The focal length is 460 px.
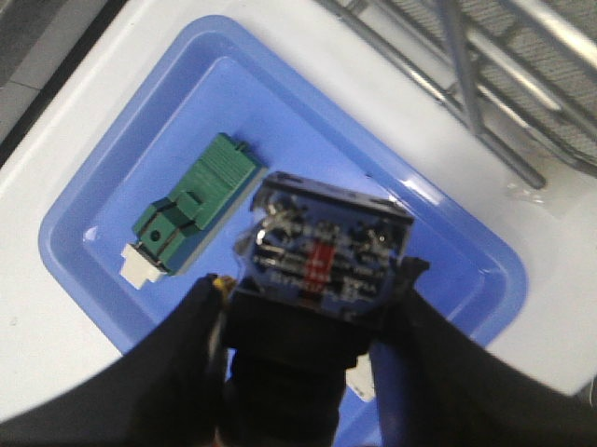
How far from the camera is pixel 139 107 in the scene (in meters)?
0.37

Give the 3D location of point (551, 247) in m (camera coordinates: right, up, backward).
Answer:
(0.175, -0.031, -0.320)

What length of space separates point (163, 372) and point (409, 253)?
28.8cm

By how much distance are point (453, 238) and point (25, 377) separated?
0.42 m

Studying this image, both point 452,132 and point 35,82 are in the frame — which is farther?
point 35,82

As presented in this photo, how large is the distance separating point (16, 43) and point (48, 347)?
0.27m

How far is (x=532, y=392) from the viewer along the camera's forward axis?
69mm

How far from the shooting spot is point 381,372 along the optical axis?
108mm

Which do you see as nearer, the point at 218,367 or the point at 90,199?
the point at 218,367

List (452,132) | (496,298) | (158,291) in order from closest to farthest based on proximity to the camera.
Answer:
(496,298), (452,132), (158,291)

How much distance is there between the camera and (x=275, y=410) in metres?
0.10

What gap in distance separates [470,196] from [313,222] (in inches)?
10.45

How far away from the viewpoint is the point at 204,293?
10.9cm

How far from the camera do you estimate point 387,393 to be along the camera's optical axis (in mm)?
102

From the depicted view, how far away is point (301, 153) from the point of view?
36.6 cm

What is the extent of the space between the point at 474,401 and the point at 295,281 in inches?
1.76

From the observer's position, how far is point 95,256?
41.5cm

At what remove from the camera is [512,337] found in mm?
325

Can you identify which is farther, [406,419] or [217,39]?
[217,39]

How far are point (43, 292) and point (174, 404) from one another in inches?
16.74

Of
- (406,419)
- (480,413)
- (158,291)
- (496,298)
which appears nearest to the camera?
(480,413)

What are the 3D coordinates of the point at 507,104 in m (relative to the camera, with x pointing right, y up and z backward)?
(0.119, 0.056, -0.262)

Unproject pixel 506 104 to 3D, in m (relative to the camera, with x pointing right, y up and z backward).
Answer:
(0.118, 0.056, -0.262)
